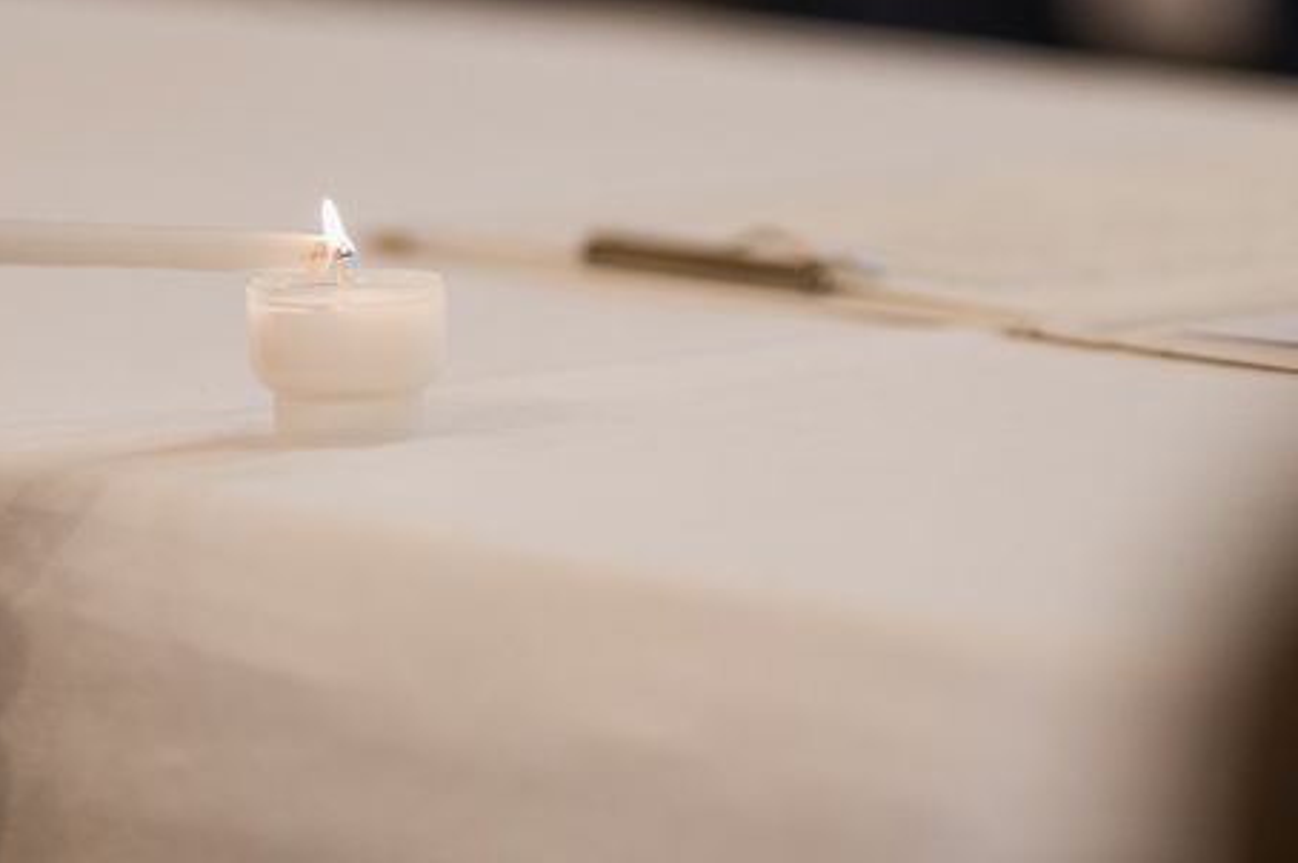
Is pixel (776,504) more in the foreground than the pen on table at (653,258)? Yep
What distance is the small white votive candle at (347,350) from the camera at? Approximately 138.0 cm
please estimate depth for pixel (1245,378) Approximately 146.6 cm
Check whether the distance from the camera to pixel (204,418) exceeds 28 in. Yep
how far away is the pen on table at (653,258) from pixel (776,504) Approximately 31.3 cm
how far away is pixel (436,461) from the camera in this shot Approximately 137.7 cm
